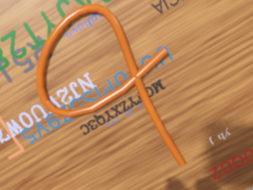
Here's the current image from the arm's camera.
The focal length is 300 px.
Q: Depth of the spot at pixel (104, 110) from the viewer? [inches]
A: 9 inches
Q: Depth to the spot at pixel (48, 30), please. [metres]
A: 0.21 metres
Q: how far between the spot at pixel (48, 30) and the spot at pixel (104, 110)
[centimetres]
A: 7 centimetres
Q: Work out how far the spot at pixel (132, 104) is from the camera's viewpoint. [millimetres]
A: 230 millimetres
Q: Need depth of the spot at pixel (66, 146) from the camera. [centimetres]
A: 23 centimetres
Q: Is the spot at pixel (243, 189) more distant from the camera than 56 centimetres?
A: no
